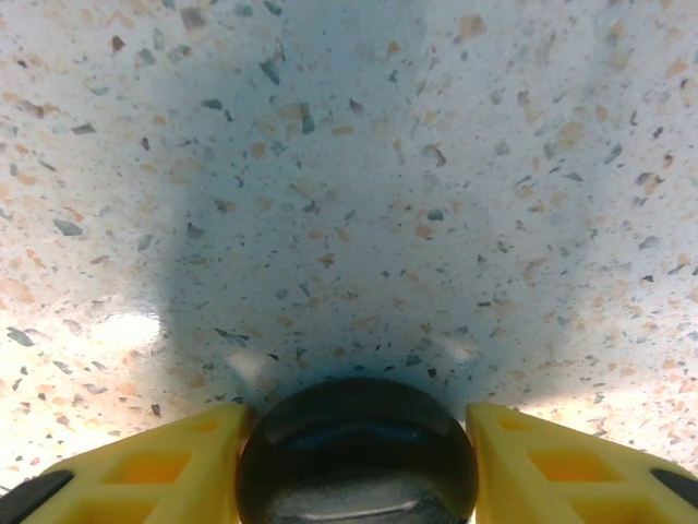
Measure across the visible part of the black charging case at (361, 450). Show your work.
Real size ≈ 4.4 cm
Edge pixels: (243, 450), (472, 450)
Size in the image = 472 - 243 = 229 px
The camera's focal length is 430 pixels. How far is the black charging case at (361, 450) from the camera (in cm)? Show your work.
Depth = focal length · real size / size in the image = 430 · 4.4 / 229 = 8.3 cm
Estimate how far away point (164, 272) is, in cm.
7.7
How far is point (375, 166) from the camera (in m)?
0.072
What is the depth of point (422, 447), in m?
0.077
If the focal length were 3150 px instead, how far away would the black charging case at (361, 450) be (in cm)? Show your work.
Depth = focal length · real size / size in the image = 3150 · 4.4 / 229 = 60.5 cm
